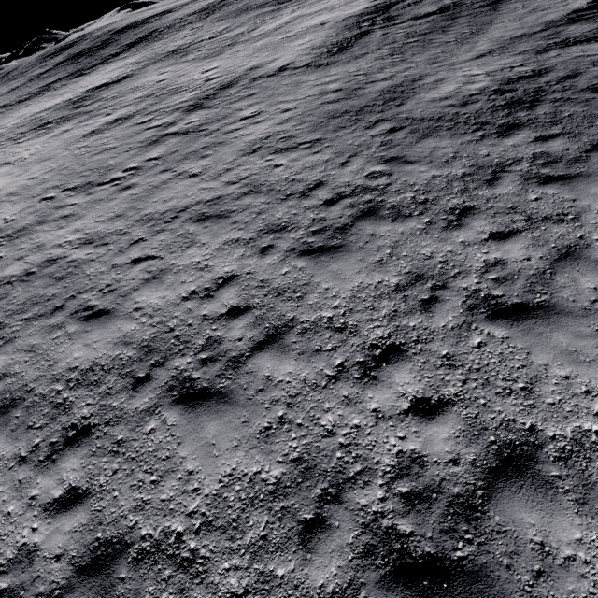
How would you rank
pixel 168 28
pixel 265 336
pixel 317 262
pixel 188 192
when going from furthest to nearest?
pixel 168 28 → pixel 188 192 → pixel 317 262 → pixel 265 336

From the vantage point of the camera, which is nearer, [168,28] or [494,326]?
[494,326]

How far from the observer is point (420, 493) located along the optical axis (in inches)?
154

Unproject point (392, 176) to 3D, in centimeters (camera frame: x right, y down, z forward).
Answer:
(263, -344, 838)

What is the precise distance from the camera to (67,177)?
590 inches

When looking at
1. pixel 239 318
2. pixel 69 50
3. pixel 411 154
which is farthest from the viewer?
pixel 69 50

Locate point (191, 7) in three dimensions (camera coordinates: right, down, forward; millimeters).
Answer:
(-18148, -49103, 50281)

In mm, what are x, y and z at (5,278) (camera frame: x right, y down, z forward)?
(-9344, -639, 9508)

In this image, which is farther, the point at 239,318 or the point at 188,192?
the point at 188,192

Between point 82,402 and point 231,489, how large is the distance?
3.71 metres

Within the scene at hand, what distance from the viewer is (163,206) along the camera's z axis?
10.5 metres

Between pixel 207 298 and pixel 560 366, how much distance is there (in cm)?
665

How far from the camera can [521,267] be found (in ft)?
18.6

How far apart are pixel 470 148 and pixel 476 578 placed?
940 centimetres

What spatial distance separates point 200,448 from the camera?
4895 millimetres

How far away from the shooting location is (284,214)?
8.45 meters

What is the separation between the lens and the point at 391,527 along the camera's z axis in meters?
3.78

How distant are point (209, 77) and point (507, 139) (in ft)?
70.1

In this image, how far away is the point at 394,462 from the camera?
4.19 meters

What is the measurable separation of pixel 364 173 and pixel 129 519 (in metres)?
9.34

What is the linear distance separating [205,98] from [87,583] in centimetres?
2166

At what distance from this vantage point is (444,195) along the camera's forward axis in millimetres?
7402

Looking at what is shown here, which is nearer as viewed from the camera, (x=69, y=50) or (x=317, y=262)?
(x=317, y=262)
